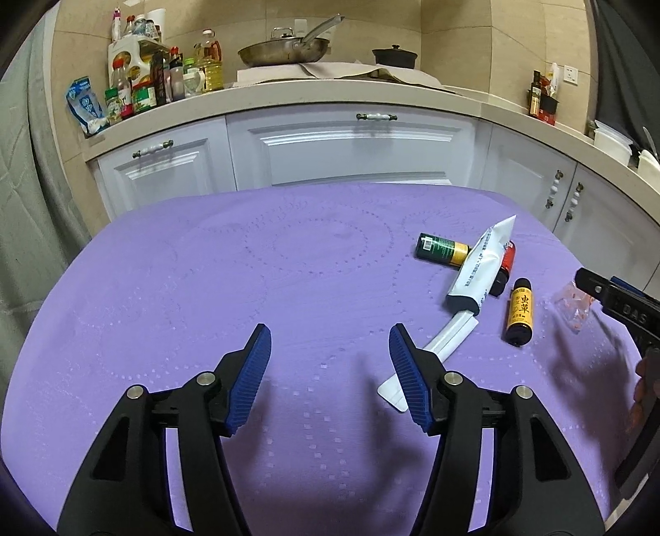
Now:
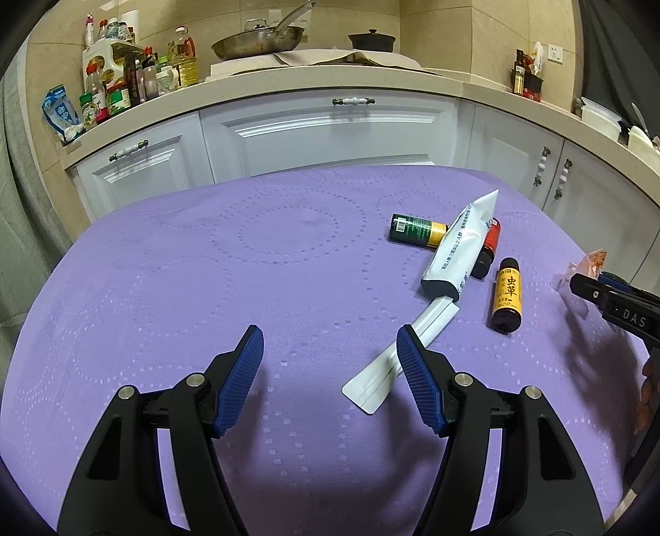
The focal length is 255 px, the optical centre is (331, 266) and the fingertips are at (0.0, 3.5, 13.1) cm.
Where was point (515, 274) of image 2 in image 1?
[528, 293]
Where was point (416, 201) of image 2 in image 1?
[439, 221]
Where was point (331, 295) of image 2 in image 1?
[364, 305]
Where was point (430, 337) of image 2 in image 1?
[452, 347]
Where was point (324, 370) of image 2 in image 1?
[359, 373]
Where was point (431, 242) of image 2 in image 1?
[454, 261]
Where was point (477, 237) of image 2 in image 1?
[496, 258]
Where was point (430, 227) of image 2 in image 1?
[453, 247]
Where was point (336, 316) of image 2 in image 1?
[369, 325]
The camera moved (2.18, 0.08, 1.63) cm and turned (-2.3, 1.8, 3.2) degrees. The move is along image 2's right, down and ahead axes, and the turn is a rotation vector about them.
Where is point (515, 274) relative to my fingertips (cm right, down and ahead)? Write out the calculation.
In image 1: (528, 293)
Lens distortion: too large to triangulate
Estimated depth ≈ 16.7 cm
Right of the camera ≈ 14.8 cm
Down from the camera ≈ 0.6 cm
From the fingertips = (right, down, depth) − fingertips = (14.8, 0.6, 16.7) − (0.0, 3.5, 13.1) = (14.8, -2.9, 3.6) cm
If I closed now, would that point be between the fingertips? no
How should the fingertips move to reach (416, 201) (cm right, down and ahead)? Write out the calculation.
In image 1: (439, 221)
Lens distortion: too large to triangulate
Estimated depth ≈ 29.1 cm
Right of the camera ≈ 10.3 cm
Down from the camera ≈ -8.0 cm
From the fingertips = (right, down, depth) − fingertips = (10.3, -8.0, 29.1) − (0.0, 3.5, 13.1) = (10.3, -11.5, 16.0) cm
If I closed now, would that point be between the fingertips? no
